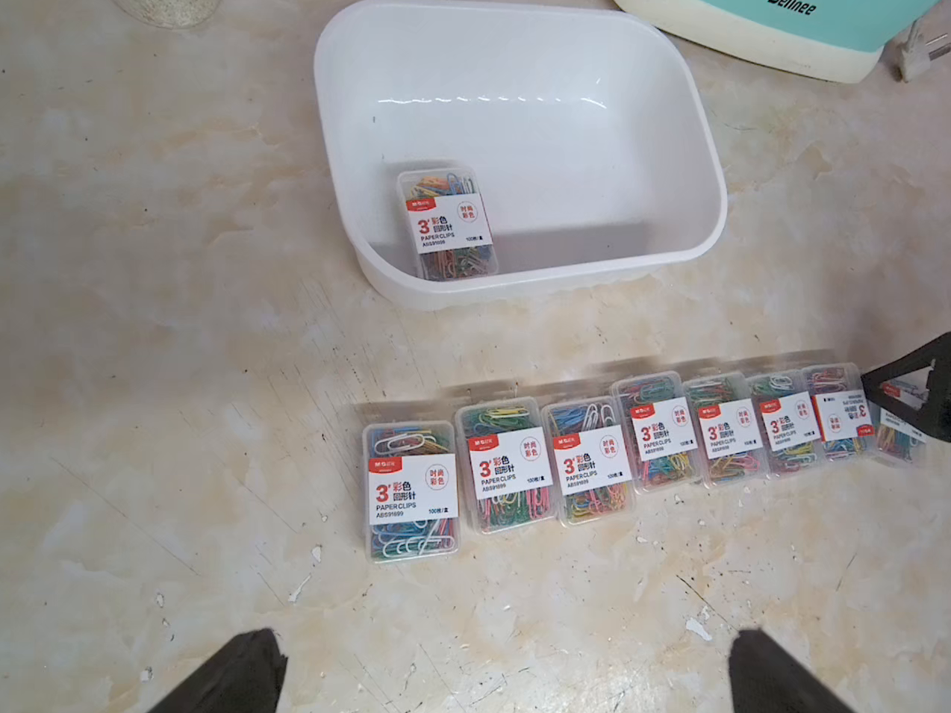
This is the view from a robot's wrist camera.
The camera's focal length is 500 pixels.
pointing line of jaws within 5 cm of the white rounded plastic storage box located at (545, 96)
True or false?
False.
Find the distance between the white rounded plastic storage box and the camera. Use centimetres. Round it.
37
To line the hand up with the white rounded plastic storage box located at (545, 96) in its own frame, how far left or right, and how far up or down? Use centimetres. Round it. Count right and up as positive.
[4, 10]
